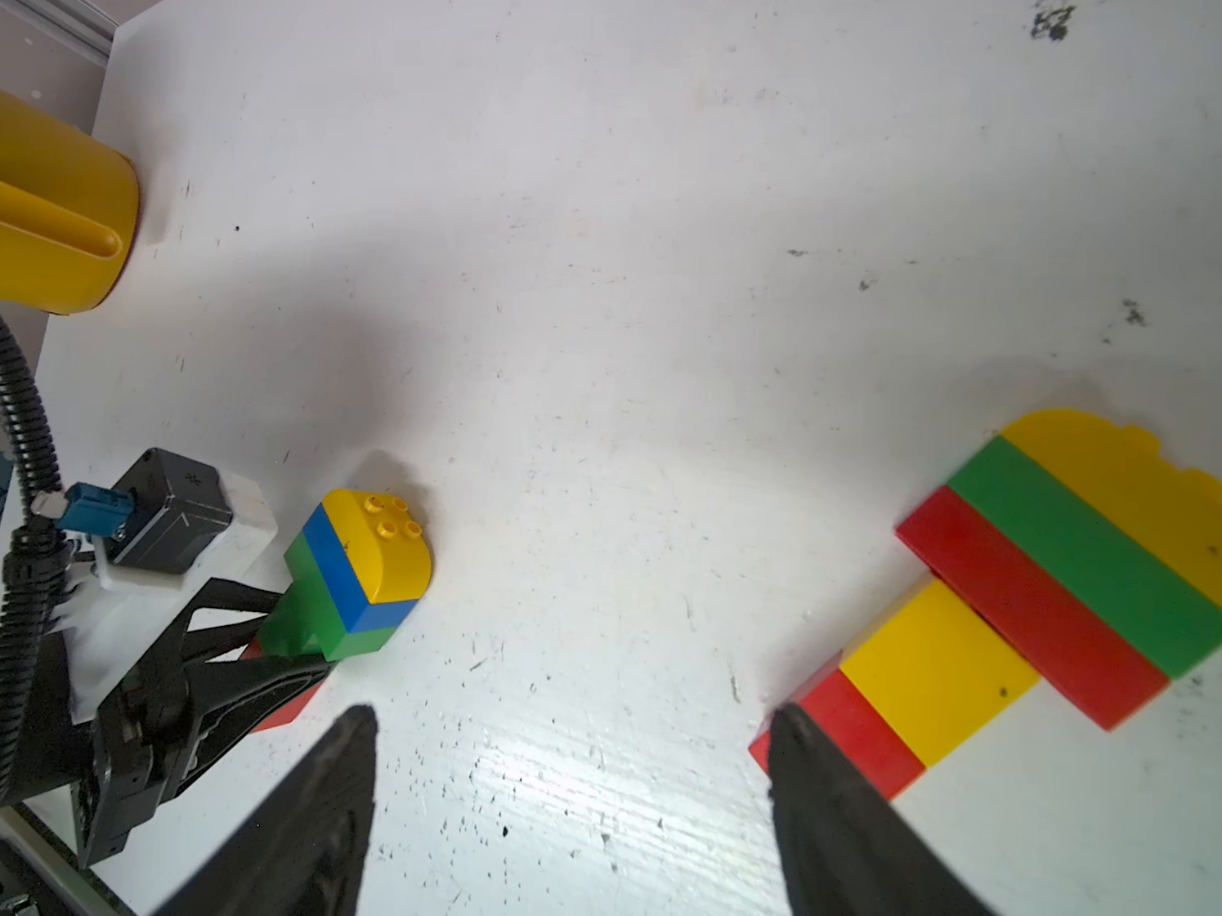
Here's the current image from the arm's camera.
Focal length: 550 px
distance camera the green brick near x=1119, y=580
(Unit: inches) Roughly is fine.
6 in
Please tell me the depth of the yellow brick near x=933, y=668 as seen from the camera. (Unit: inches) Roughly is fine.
6 in
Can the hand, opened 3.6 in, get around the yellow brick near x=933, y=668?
yes
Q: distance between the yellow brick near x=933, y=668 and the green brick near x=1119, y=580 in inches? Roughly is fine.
2 in
